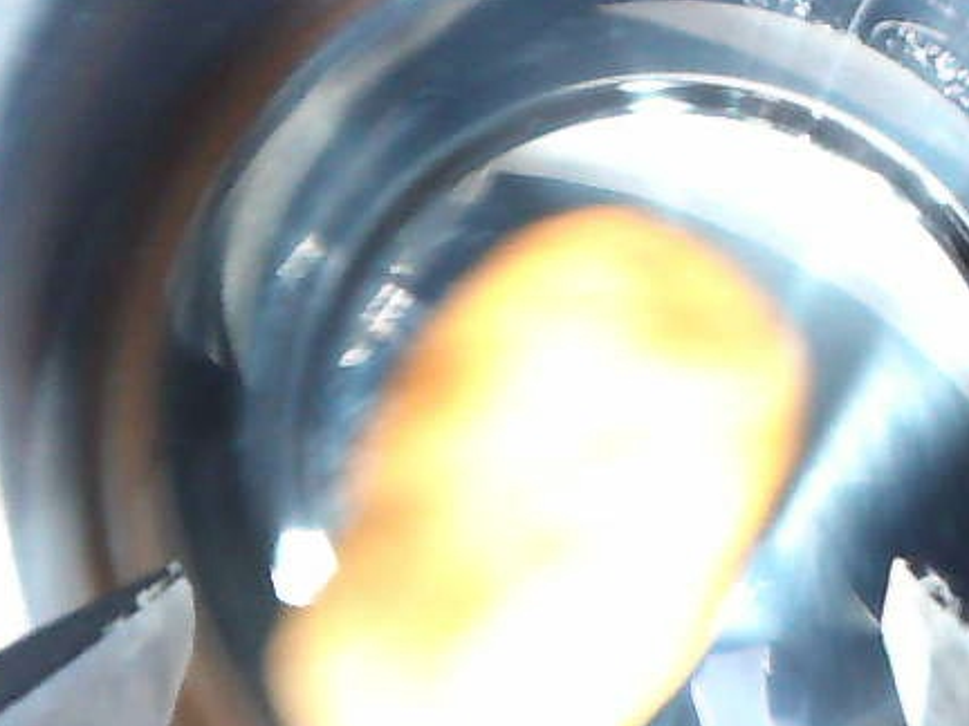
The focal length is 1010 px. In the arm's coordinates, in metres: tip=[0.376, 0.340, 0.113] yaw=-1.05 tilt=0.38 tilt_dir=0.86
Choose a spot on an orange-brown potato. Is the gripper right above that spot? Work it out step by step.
Orange-brown potato: at (555, 505)
Where the gripper would land: (583, 558)
Gap right in the picture: about -0.004 m
Gap up in the picture: about 0.008 m
Picture right, in the arm's axes = (cos(yaw), sin(yaw)) = (cos(-1.05), sin(-1.05)) = (0.498, -0.867)
Picture up, in the arm's axes = (-sin(yaw), cos(yaw)) = (0.867, 0.498)
Move = gap right * picture right + gap up * picture up = -0.004 * (0.498, -0.867) + 0.008 * (0.867, 0.498) = (0.005, 0.007) m
Goal = tip + move = (0.376, 0.340) + (0.005, 0.007) = (0.381, 0.347) m
Length of the move = sqrt(0.005^2 + 0.007^2) = 0.009 m
Lined up (within 0.02 m)? 0.009 < 0.02, so yes
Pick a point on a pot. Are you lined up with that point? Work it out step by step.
Pot: at (52, 202)
Where the gripper would land: (583, 558)
Gap right in the picture: about -0.082 m
Gap up in the picture: about 0.055 m
Picture right, in the arm's axes = (cos(yaw), sin(yaw)) = (cos(-1.05), sin(-1.05)) = (0.498, -0.867)
Picture up, in the arm's axes = (-sin(yaw), cos(yaw)) = (0.867, 0.498)
Move = gap right * picture right + gap up * picture up = -0.082 * (0.498, -0.867) + 0.055 * (0.867, 0.498) = (0.007, 0.098) m
Goal = tip + move = (0.376, 0.340) + (0.007, 0.098) = (0.383, 0.438) m
Length of the move = sqrt(0.007^2 + 0.098^2) = 0.098 m
Lined up (within 0.02 m)? 0.098 >= 0.02, so no
